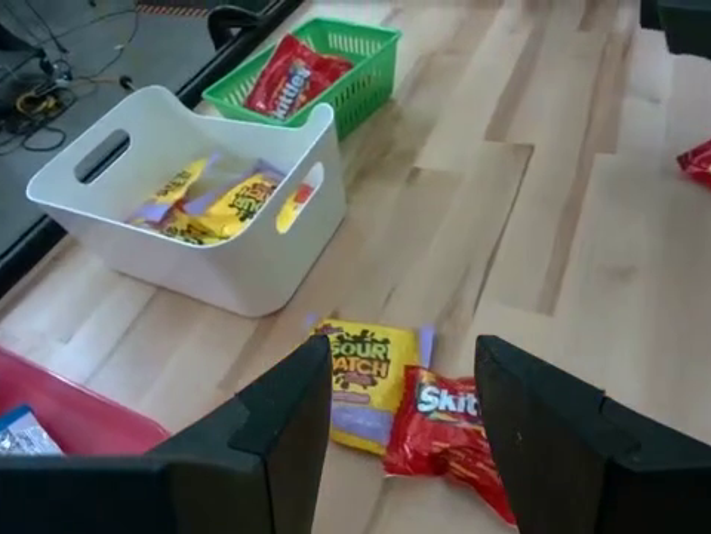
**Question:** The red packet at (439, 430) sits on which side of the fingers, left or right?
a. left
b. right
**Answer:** b.

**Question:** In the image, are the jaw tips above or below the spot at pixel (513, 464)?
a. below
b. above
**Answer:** b.

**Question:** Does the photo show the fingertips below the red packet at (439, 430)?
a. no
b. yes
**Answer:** a.

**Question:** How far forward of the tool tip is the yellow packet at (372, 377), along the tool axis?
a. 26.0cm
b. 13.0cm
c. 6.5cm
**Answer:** b.

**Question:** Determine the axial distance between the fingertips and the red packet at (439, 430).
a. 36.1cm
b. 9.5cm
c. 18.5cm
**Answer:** b.

